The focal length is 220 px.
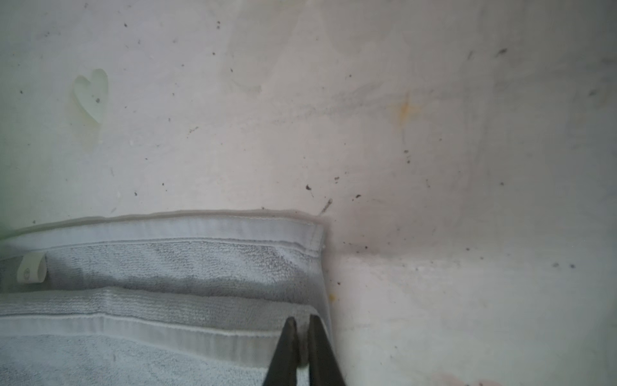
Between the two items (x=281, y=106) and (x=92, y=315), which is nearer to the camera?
(x=281, y=106)

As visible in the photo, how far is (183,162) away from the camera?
14.1 cm

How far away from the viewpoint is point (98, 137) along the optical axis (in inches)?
6.17

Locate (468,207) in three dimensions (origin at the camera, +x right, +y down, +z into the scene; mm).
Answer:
(80, 2, 104)

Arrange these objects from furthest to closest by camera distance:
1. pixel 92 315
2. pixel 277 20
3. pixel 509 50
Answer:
pixel 92 315 > pixel 277 20 > pixel 509 50

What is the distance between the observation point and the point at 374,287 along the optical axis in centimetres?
12.0

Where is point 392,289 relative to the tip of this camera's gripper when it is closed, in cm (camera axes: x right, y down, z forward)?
(5.0, -0.6, 2.4)

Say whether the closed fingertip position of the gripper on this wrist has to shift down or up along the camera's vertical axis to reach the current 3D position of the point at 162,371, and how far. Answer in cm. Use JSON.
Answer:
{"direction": "down", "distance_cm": 6.3}

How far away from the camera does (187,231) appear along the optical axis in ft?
0.466

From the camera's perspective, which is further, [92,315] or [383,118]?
[92,315]

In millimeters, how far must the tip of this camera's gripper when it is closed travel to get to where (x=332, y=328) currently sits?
45

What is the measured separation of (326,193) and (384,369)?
10.1 centimetres

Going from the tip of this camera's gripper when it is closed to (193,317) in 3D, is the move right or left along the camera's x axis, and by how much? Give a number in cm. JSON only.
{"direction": "left", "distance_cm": 6.6}

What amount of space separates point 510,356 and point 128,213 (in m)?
0.246

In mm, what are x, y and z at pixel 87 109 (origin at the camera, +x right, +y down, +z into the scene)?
(-156, -64, 156)

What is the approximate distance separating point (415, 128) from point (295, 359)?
10.7 cm

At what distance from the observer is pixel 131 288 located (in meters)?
0.158

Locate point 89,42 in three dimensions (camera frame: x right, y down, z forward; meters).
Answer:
(-0.146, -0.104, 0.148)

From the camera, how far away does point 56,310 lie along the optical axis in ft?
0.521

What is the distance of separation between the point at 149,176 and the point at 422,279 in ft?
0.596

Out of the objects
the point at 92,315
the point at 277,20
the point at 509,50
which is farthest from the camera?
the point at 92,315

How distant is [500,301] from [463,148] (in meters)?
0.072

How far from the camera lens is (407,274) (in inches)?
4.53

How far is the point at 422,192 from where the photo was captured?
0.355 ft

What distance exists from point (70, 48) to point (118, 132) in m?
0.066

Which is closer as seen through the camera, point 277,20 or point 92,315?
point 277,20

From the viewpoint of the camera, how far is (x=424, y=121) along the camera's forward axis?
10.4 cm
